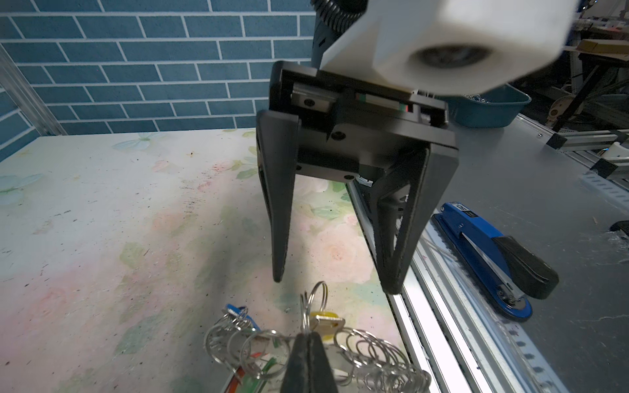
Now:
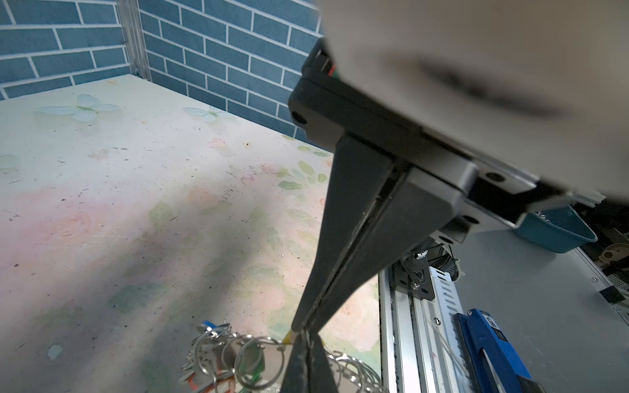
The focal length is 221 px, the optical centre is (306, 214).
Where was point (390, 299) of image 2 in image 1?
[373, 230]
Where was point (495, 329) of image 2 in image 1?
[465, 211]
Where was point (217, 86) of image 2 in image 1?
[137, 111]
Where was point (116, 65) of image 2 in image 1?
[20, 134]
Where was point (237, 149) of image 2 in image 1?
[184, 162]
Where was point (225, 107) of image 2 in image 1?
[155, 128]
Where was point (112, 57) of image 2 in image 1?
[12, 126]
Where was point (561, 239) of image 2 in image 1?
[502, 113]
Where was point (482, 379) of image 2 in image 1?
[469, 257]
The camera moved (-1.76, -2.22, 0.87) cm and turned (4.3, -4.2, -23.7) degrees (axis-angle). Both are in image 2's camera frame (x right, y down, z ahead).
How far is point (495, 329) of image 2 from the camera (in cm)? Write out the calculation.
Match in image 1: (465, 211)
Lens distortion: small, but non-square pixels can throw off triangulation
Depth ~ 28.1 cm
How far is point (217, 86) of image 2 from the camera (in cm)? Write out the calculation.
Match in image 1: (137, 111)
Lens distortion: small, but non-square pixels can throw off triangulation
Depth ~ 62.4 cm
